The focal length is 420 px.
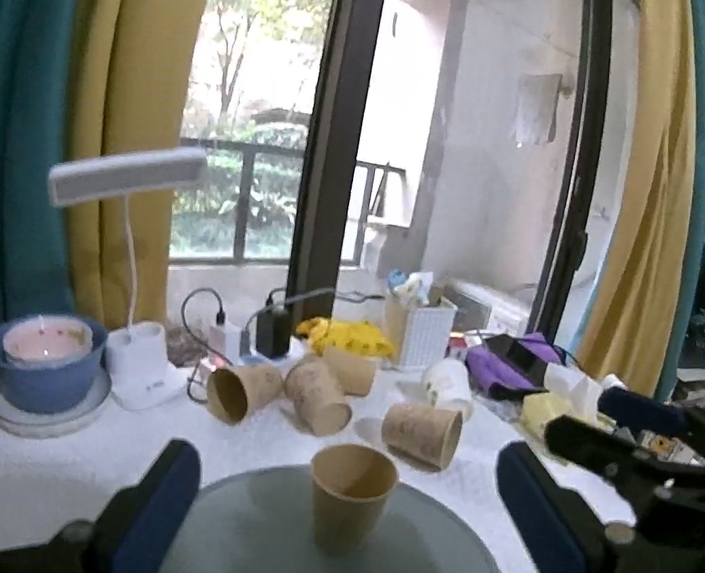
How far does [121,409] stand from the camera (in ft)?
1.496

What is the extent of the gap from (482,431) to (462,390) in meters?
0.070

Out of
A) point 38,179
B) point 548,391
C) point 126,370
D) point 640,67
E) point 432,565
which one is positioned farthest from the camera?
point 640,67

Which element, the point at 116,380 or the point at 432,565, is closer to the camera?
the point at 432,565

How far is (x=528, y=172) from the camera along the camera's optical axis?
1.104 metres

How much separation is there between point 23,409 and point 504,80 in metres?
1.176

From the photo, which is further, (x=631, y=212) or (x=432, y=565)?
(x=631, y=212)

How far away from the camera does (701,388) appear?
3.234ft

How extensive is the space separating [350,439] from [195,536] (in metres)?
0.242

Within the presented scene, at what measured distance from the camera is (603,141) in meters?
1.183

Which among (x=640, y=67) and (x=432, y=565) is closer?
(x=432, y=565)

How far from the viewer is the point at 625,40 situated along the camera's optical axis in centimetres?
109.8

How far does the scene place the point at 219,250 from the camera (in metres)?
0.743

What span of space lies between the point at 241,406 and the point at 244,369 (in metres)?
0.052

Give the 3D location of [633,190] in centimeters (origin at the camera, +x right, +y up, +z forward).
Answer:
(84.0, 31.5, 103.1)

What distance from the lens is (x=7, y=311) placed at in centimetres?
43.9

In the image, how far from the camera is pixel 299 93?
0.706 m

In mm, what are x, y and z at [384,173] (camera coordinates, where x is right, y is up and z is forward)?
(66, 238, 855)

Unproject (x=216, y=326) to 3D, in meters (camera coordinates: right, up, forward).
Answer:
(-0.192, -0.053, 0.564)

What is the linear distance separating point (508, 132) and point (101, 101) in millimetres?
953

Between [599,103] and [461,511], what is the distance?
1295 millimetres

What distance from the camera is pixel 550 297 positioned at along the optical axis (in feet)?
3.995

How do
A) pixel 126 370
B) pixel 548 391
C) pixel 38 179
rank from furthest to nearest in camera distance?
1. pixel 548 391
2. pixel 126 370
3. pixel 38 179
